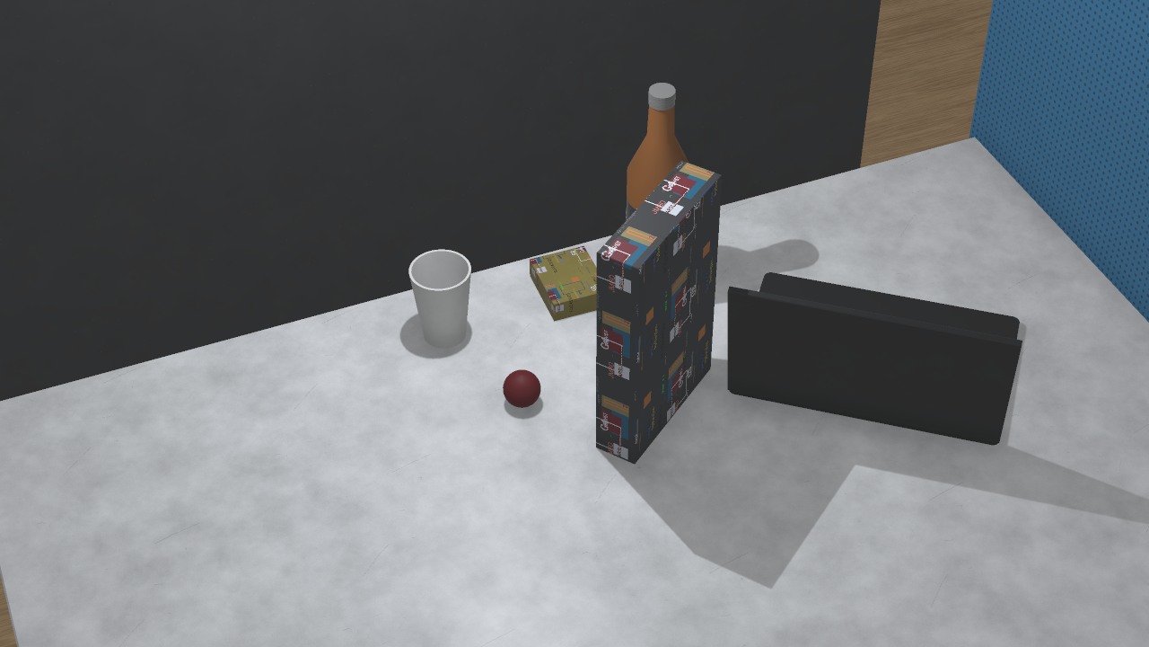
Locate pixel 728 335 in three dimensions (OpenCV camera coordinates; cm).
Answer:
(17.1, 1.3, 205.3)

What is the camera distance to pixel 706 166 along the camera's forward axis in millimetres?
2773

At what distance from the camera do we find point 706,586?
1.942m

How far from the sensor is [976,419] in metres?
2.052

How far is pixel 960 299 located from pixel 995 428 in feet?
0.839

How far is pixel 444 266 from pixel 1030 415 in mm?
702

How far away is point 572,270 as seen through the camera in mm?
2267

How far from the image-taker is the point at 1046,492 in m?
2.034

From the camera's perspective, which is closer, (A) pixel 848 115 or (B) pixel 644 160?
(B) pixel 644 160

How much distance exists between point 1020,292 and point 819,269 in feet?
0.809

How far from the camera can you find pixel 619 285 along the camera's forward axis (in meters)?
1.902

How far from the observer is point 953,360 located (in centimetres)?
197.5

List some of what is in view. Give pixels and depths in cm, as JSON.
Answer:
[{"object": "laptop", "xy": [872, 356], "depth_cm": 200.9}]

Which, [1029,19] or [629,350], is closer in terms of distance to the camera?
[629,350]

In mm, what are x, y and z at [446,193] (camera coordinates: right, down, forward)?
(-180, -183, 2610)

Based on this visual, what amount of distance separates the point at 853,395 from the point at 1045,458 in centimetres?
22.5

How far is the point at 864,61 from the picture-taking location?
108.67 inches
